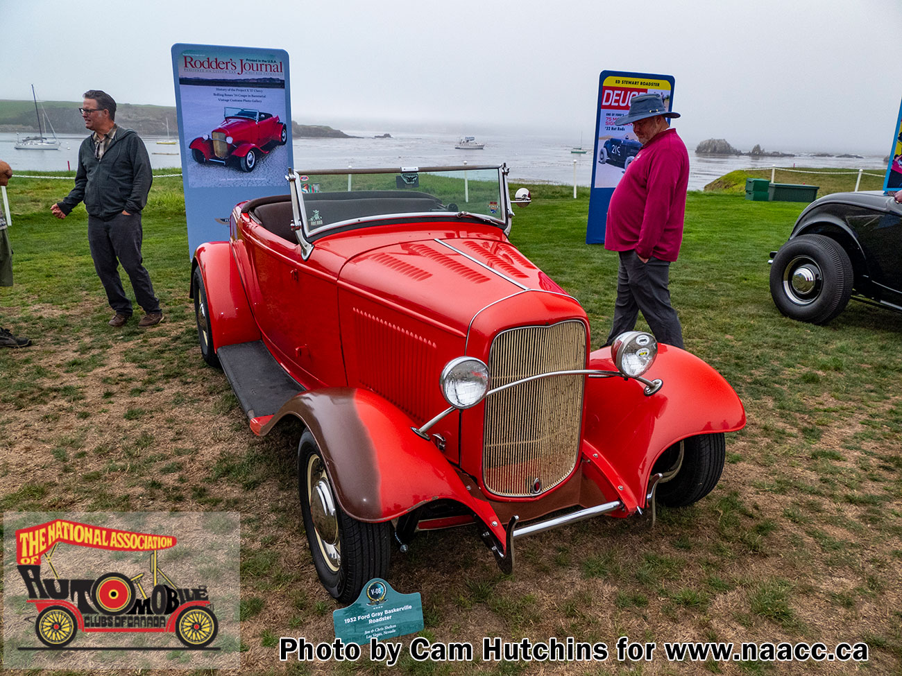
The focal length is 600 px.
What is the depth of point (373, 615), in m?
2.299
